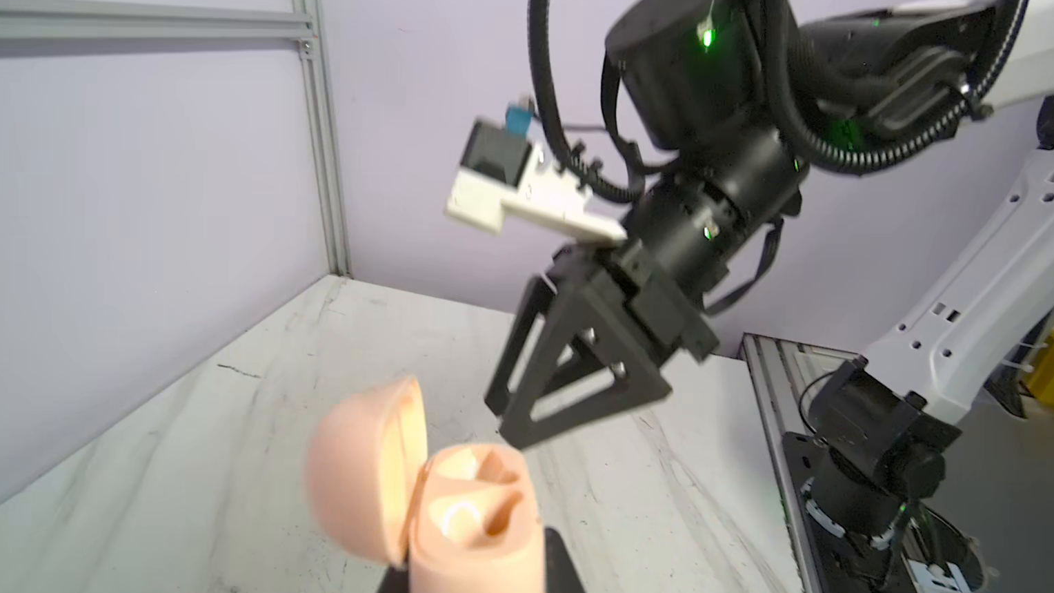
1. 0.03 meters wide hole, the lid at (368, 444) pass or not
Yes
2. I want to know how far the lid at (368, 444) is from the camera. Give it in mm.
71 millimeters
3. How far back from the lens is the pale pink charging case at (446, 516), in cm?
7.0 centimeters
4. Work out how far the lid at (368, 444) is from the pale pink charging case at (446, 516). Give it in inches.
0.6 inches
